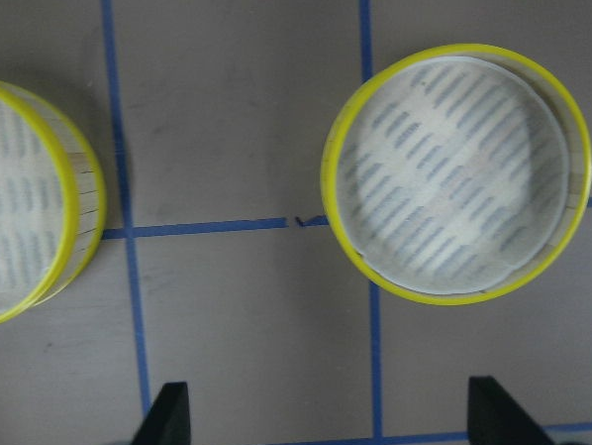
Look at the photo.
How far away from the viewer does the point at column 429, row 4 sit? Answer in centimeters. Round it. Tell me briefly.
Close to 42 cm.
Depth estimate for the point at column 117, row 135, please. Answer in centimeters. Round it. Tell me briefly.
The depth is 43 cm.
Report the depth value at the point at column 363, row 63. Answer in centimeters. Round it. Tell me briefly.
Around 43 cm.
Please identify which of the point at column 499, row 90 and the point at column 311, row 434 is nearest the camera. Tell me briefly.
Going with the point at column 499, row 90.
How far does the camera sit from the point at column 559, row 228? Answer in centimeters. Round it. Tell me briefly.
It's about 40 cm away.
